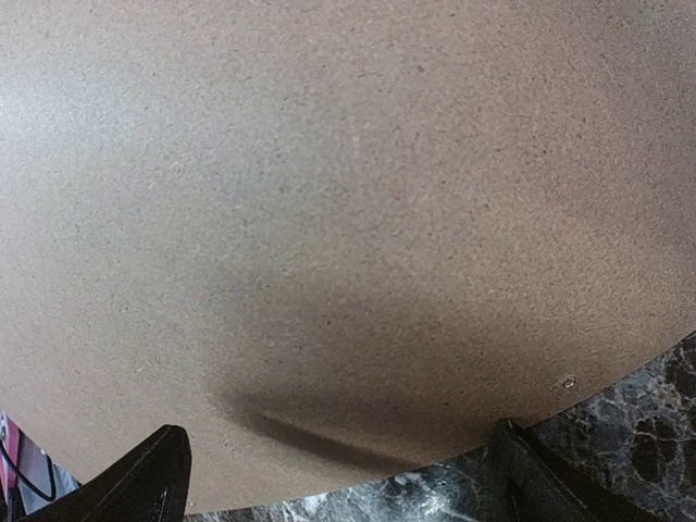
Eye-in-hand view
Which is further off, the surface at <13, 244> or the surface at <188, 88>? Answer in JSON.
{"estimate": "surface at <13, 244>"}
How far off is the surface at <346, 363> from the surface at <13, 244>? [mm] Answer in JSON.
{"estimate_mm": 136}
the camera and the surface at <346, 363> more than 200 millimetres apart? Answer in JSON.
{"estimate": false}
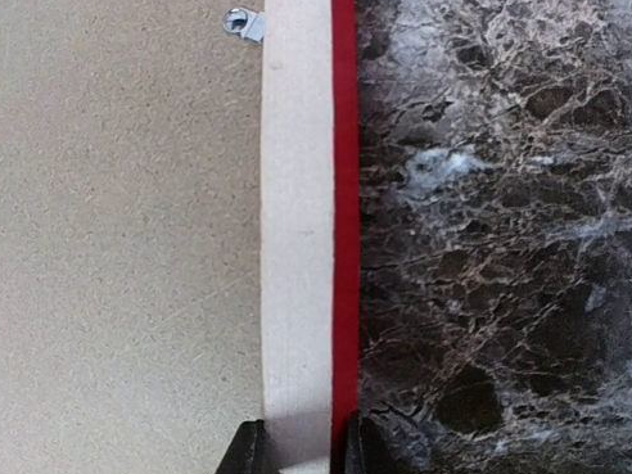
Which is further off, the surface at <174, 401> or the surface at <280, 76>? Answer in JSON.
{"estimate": "surface at <174, 401>"}
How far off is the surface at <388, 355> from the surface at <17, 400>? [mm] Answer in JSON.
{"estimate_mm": 132}
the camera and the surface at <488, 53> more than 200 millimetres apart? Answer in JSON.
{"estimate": false}
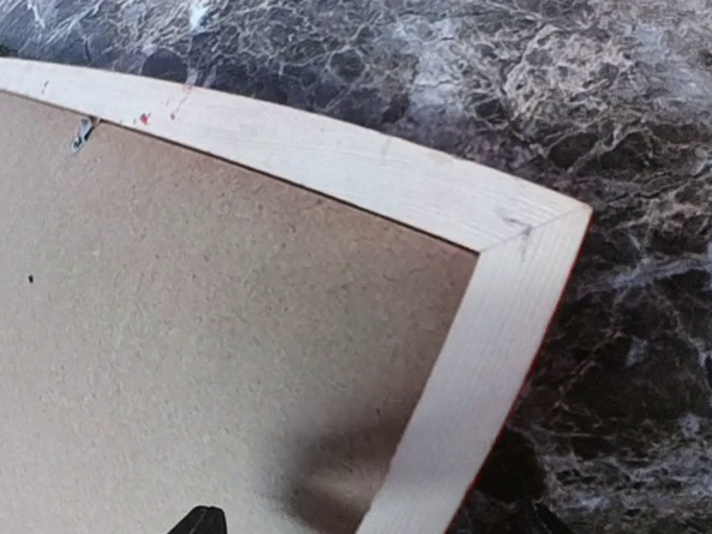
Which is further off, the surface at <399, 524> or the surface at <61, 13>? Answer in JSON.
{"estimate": "surface at <61, 13>"}
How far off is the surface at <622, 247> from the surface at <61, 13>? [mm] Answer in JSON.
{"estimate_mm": 266}
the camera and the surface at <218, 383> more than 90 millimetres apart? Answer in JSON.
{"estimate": true}
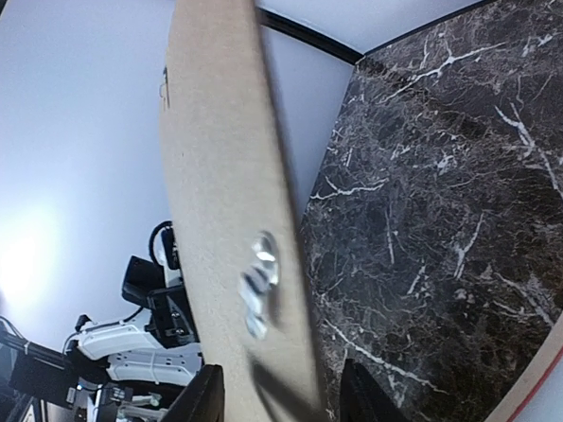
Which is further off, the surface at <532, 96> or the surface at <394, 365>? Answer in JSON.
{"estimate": "surface at <394, 365>"}
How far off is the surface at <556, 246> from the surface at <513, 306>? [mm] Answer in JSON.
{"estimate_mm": 62}
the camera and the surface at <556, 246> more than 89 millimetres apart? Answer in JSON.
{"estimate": true}
